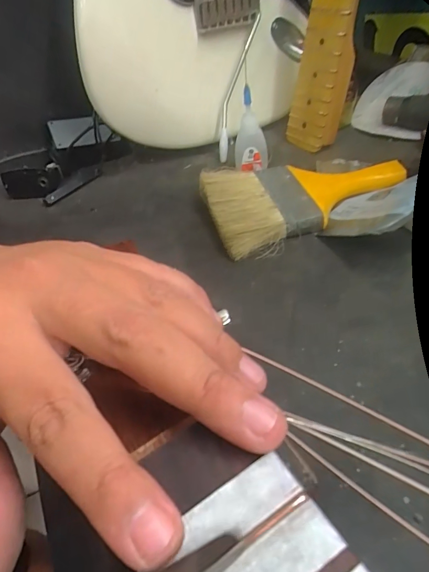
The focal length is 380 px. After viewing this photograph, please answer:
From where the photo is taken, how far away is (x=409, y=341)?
0.804ft

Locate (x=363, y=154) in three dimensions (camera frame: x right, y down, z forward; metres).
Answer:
(0.173, -0.152, 0.438)

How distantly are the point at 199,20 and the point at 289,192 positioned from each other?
219 millimetres

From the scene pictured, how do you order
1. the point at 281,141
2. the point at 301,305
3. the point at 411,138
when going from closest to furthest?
the point at 301,305 < the point at 411,138 < the point at 281,141

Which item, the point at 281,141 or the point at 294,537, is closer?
the point at 294,537

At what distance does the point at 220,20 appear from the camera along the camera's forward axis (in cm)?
39.3

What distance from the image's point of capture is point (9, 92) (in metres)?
0.437

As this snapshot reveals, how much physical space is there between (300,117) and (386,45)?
0.826 feet

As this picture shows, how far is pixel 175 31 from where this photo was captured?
39.0cm

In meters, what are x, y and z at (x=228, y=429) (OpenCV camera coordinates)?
(0.004, 0.038, 0.101)

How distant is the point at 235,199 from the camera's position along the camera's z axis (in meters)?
0.353

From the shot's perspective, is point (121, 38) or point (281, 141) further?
point (281, 141)

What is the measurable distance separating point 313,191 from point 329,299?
128 mm

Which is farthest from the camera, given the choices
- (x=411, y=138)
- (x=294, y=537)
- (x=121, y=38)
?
(x=411, y=138)

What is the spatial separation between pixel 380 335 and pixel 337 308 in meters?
0.035

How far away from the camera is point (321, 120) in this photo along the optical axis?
41.1 centimetres

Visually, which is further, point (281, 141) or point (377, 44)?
point (377, 44)

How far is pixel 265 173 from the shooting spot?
1.249ft

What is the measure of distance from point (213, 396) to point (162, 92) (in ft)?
1.396

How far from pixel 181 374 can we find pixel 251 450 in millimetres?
28

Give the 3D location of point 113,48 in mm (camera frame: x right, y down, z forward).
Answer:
(-106, -247, 393)

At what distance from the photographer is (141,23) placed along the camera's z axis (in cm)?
38.0

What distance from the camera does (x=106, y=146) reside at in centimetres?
47.5
